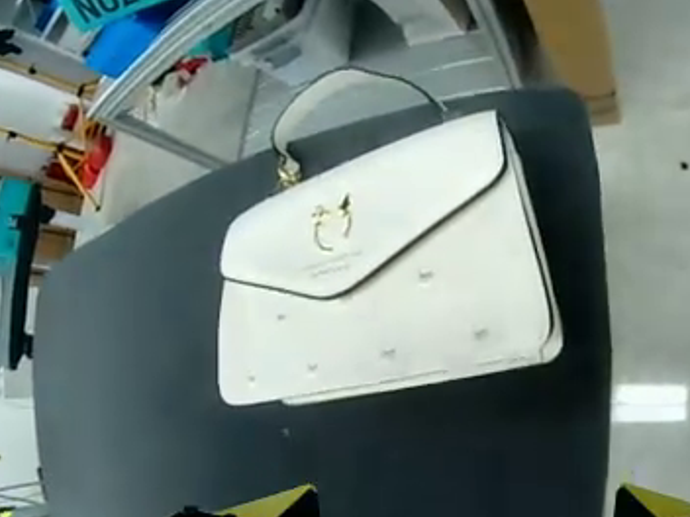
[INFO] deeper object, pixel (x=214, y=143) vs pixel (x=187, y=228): pixel (x=214, y=143)
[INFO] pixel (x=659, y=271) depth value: 74.4 centimeters
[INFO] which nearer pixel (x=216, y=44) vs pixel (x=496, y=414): pixel (x=496, y=414)
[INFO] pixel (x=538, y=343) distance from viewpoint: 14.8 centimeters
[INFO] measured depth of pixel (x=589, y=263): 19.7 centimeters
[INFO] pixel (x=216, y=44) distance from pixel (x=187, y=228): 187.6 centimeters
